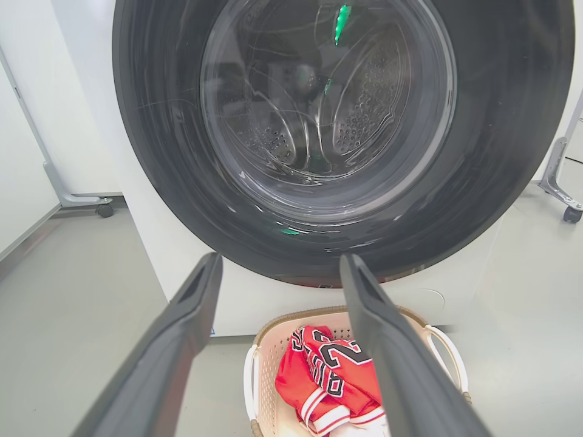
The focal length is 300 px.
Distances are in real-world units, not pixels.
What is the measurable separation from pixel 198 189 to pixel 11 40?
0.858m

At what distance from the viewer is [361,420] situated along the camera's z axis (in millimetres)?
410

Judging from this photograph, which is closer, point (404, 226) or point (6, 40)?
point (404, 226)

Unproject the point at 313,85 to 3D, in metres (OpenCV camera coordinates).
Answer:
(0.029, -0.178, 0.395)

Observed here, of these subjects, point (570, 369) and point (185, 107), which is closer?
point (185, 107)

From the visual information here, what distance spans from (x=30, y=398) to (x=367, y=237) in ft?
2.190

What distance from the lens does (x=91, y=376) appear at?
561 mm

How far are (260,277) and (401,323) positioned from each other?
458 millimetres

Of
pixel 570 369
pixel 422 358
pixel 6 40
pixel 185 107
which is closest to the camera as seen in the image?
pixel 422 358

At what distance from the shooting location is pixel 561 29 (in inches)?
9.54

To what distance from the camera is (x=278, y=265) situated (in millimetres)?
450

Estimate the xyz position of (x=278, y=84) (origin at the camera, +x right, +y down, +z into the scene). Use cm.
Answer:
(-1.7, -17.9, 39.3)

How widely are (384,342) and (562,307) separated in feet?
2.694

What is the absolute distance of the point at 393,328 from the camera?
7.6cm

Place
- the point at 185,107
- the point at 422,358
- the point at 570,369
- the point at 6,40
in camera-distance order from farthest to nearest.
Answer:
the point at 6,40 > the point at 570,369 > the point at 185,107 > the point at 422,358

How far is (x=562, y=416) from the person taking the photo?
0.463m

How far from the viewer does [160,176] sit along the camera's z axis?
38.4cm

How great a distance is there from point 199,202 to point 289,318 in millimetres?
240

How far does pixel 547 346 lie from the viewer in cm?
56.8

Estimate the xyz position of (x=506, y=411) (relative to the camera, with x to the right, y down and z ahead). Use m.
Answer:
(0.348, 0.313, 0.478)

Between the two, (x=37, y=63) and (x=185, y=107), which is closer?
(x=185, y=107)

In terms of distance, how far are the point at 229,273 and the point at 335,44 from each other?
0.381 metres

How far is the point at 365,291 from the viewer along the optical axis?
8.9 centimetres
